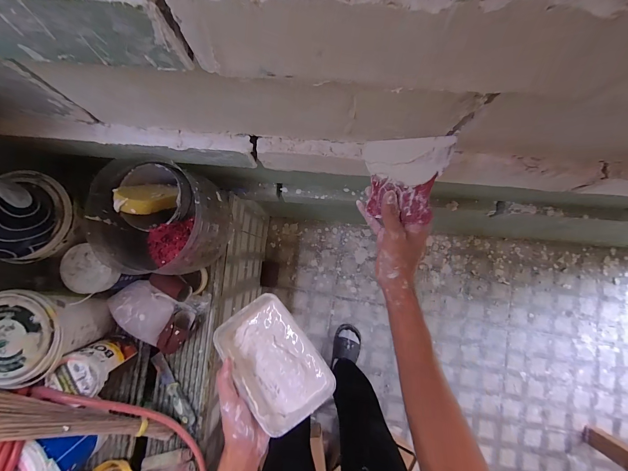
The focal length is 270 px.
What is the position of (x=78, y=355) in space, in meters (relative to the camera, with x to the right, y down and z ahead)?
(-0.490, 0.250, 0.558)

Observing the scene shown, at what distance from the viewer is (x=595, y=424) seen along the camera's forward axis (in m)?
1.125

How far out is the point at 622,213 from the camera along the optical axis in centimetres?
66.2

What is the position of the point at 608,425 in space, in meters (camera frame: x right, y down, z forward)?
(1.219, 0.786, 1.115)

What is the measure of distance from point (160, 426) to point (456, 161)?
2.851 feet

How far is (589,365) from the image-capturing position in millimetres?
1139

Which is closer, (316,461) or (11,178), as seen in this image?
(11,178)

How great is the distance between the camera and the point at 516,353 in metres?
1.168

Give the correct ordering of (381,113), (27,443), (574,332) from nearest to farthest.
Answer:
(381,113) → (27,443) → (574,332)

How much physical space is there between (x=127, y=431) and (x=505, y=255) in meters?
1.444

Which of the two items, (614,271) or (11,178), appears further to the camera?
(614,271)

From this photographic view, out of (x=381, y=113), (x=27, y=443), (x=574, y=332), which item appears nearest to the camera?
(x=381, y=113)

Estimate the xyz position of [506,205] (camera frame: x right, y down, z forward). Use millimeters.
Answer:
(516, -82, 721)

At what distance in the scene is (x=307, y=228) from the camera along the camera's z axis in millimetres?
1235

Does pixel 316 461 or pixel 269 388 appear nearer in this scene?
pixel 269 388

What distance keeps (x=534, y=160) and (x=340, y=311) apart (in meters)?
0.935

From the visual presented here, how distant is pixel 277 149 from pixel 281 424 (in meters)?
0.426

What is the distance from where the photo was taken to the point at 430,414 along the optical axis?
322mm

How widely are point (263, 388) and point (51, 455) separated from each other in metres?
0.509

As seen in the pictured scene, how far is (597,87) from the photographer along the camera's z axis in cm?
25.1

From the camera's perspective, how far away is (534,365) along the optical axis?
3.813 feet

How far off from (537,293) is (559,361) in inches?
11.69

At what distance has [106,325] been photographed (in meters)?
0.668
